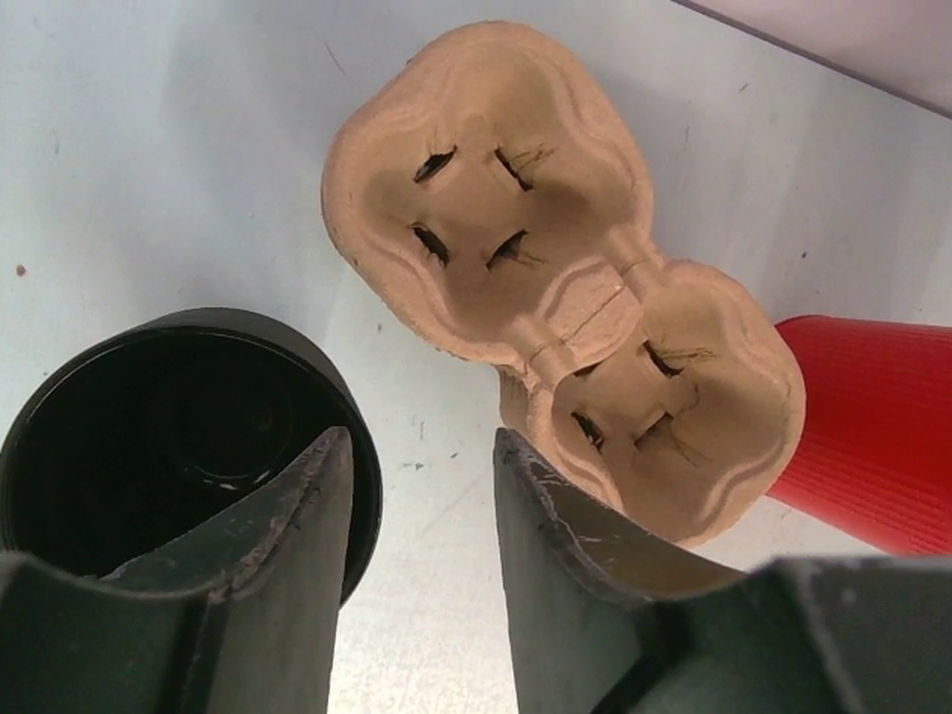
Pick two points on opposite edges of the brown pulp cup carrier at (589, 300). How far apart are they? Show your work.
Actual size ≈ 21.3 cm
Edges: (391, 82), (762, 491)
Size in the image = sqrt((762 - 391)^2 + (491 - 82)^2) = 552 px
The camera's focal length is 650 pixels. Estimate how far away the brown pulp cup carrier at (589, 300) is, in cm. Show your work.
Depth = focal length * actual size / size in the image = 650 * 21.3 / 552 = 25.1 cm
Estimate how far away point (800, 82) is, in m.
0.33
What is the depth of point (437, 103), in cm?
22.1
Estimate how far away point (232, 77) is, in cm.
27.4
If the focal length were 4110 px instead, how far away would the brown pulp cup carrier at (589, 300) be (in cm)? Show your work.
Depth = focal length * actual size / size in the image = 4110 * 21.3 / 552 = 158.6 cm
